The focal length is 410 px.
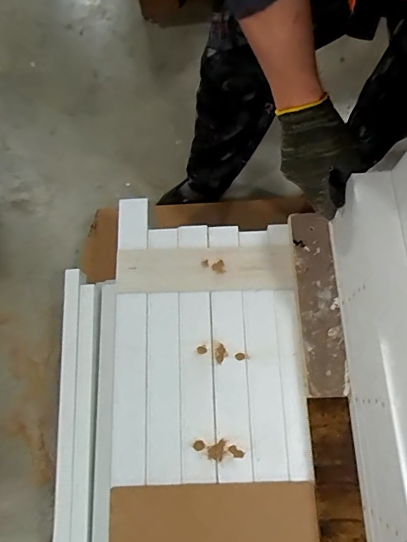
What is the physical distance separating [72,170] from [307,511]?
3.210 feet

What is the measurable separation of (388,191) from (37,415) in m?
0.843

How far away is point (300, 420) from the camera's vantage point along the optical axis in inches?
21.92

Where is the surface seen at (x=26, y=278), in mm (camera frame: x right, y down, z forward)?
(-432, 18, 1011)

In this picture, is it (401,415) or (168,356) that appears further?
(168,356)

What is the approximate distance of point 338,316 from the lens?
0.576 m

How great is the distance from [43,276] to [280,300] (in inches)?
24.59

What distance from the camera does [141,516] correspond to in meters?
0.522

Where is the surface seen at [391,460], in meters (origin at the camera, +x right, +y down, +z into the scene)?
(0.189, 0.190, 0.415)

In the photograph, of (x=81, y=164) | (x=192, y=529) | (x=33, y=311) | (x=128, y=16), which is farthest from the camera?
(x=128, y=16)

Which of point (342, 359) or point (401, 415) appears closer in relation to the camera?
point (401, 415)

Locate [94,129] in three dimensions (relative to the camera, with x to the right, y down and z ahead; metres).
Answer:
(-0.310, -0.403, 1.183)

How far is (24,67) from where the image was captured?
1.242 metres

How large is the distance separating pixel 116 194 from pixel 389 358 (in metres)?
0.835

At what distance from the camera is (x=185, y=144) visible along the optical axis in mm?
1105

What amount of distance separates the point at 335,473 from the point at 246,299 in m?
0.253

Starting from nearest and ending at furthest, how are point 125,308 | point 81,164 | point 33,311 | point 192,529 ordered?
point 192,529 < point 125,308 < point 33,311 < point 81,164

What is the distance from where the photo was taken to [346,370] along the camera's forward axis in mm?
555

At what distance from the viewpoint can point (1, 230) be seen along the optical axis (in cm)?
107.3

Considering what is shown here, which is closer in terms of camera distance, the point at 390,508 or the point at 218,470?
the point at 390,508

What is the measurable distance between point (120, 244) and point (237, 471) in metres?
0.359

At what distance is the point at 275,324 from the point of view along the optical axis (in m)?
0.592

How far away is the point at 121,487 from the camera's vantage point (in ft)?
1.747
